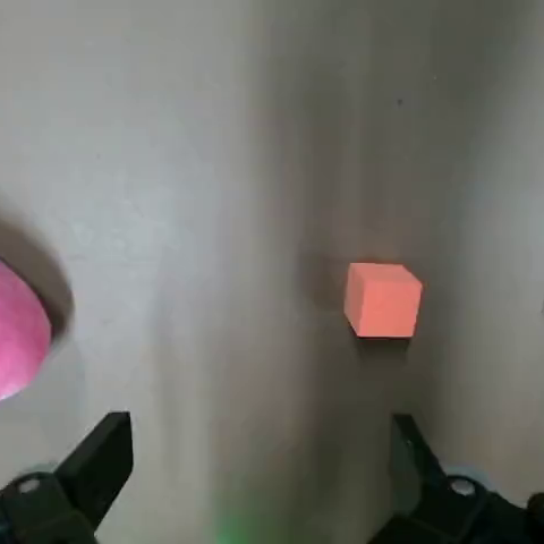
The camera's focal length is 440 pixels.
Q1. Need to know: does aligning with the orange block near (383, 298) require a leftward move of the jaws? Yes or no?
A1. no

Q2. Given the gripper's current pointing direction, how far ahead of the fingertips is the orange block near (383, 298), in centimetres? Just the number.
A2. 28.6

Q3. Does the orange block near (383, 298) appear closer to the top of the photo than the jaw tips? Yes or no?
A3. yes

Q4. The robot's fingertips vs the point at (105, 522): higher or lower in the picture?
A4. higher

